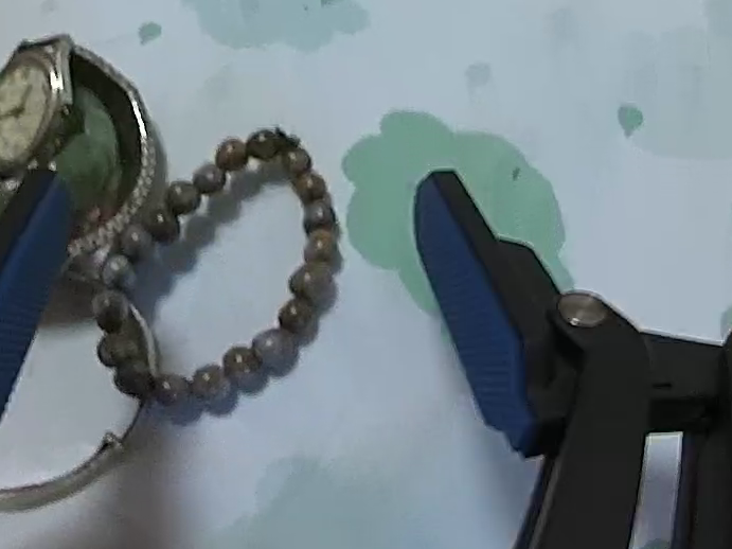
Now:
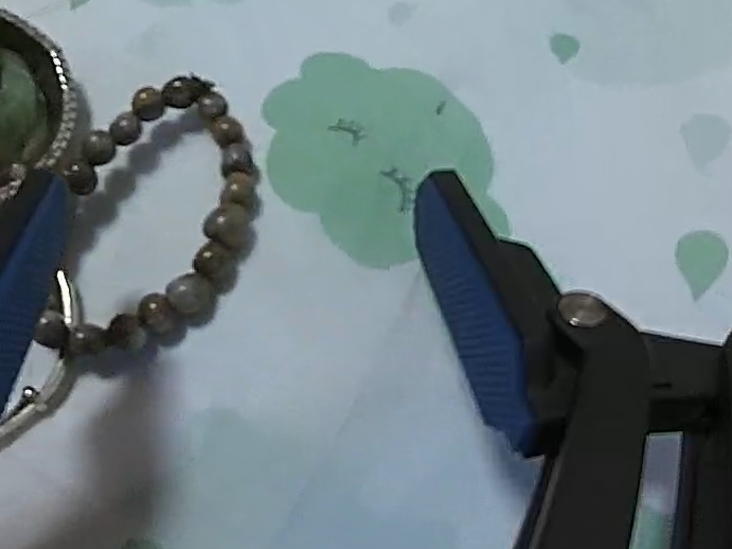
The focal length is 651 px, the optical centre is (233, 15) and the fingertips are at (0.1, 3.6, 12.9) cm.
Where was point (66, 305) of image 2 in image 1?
[149, 354]
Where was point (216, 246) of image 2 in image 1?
[302, 302]
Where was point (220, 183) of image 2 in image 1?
[304, 239]
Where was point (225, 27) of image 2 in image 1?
[301, 75]
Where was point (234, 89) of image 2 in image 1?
[315, 143]
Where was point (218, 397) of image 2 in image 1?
[298, 447]
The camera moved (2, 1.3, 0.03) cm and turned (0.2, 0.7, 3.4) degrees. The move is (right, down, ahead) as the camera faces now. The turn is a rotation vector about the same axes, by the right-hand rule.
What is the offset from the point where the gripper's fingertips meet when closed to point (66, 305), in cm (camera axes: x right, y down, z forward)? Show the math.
Same point in image 1: (149, 354)
Lens distortion: too large to triangulate
Depth by eye ≈ 12.7 cm
Right of the camera ≈ -3.6 cm
Down from the camera ≈ 6.3 cm
Offset = (right, down, depth) - fingertips = (-3.6, 6.3, 12.7) - (0.1, 3.6, 12.9) = (-3.7, 2.7, -0.2) cm
Between the fingers? no
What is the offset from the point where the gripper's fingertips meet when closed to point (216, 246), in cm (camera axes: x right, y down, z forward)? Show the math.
Same point in image 1: (302, 302)
Lens distortion: too large to triangulate
Depth by eye ≈ 13.0 cm
Right of the camera ≈ -0.4 cm
Down from the camera ≈ 4.8 cm
Offset = (right, down, depth) - fingertips = (-0.4, 4.8, 13.0) - (0.1, 3.6, 12.9) = (-0.5, 1.2, 0.1) cm
Between the fingers? maybe
